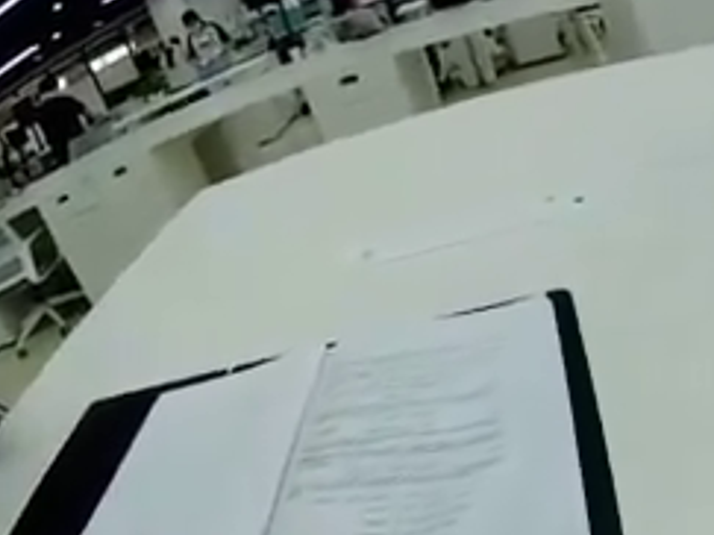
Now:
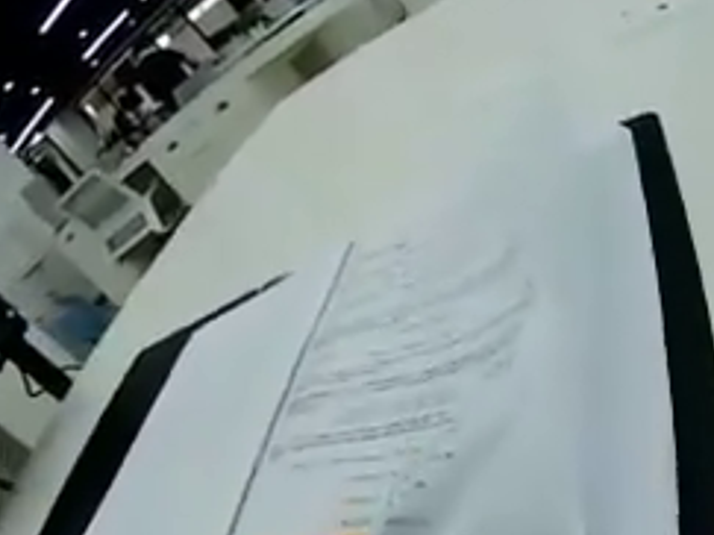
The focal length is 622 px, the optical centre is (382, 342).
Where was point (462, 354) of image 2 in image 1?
[442, 439]
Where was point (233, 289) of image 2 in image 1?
[196, 364]
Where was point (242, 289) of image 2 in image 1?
[209, 366]
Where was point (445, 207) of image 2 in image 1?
[410, 334]
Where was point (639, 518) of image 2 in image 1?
[572, 532]
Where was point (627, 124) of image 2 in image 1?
[549, 295]
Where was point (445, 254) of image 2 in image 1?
[415, 369]
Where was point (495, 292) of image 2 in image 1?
[461, 401]
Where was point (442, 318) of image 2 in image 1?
[421, 415]
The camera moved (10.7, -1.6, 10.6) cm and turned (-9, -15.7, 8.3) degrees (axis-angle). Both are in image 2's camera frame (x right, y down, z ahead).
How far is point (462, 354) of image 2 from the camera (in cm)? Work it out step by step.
Match in image 1: (442, 439)
Lens distortion: small
With the camera's turn undone = (442, 439) rotated by (9, 15.7, -8.3) degrees = (629, 320)
Shift in x = 629 - 462 = 167 px
Pixels from centre = 629 - 382 = 247 px
Depth = (focal length · move right - pixels from centre · move ahead) / shift = (622 · 10.7 - 247 · 10.6) / 167 = (6655.4 - 2618.2) / 167 = 4037.2 / 167 = 24.2 cm
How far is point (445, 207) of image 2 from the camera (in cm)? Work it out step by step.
Match in image 1: (410, 334)
Lens distortion: small
With the camera's turn undone = (410, 334) rotated by (9, 15.7, -8.3) degrees = (580, 215)
Shift in x = 580 - 445 = 135 px
Pixels from centre = 580 - 382 = 198 px
Depth = (focal length · move right - pixels from centre · move ahead) / shift = (622 · 10.7 - 198 · 10.6) / 135 = (6655.4 - 2098.8) / 135 = 4556.6 / 135 = 33.8 cm
